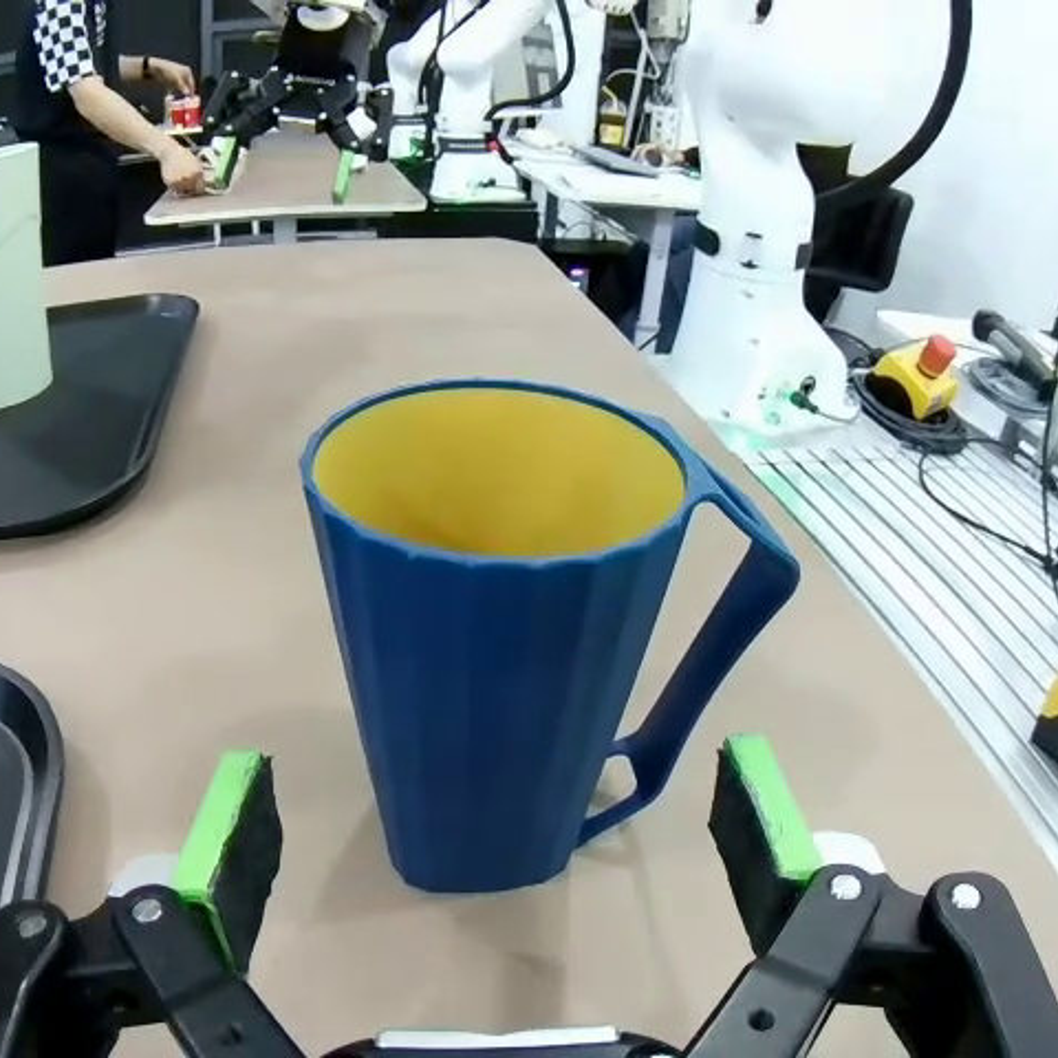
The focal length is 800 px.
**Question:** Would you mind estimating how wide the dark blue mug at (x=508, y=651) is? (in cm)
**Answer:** 9.8

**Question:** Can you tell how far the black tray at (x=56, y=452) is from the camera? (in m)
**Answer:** 0.376

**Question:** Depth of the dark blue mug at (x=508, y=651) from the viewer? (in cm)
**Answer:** 13.6

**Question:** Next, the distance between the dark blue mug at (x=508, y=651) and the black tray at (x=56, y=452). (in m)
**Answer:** 0.341

